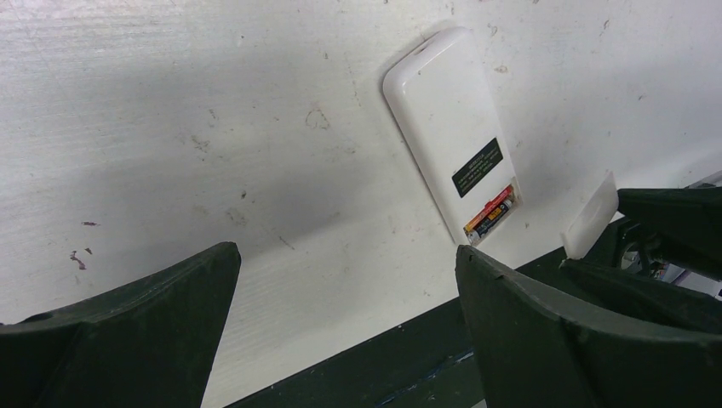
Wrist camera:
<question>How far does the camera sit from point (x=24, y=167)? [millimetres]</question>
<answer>~127 millimeters</answer>
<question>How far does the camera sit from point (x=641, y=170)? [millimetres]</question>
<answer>~350 millimeters</answer>
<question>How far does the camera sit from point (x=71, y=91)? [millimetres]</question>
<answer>~127 millimeters</answer>
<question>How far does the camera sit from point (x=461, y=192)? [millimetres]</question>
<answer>~212 millimeters</answer>
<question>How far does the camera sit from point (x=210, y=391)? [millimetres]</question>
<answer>~195 millimeters</answer>
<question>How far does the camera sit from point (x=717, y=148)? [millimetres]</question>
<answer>~421 millimeters</answer>
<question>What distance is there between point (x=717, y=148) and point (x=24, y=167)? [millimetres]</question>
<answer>~609 millimeters</answer>
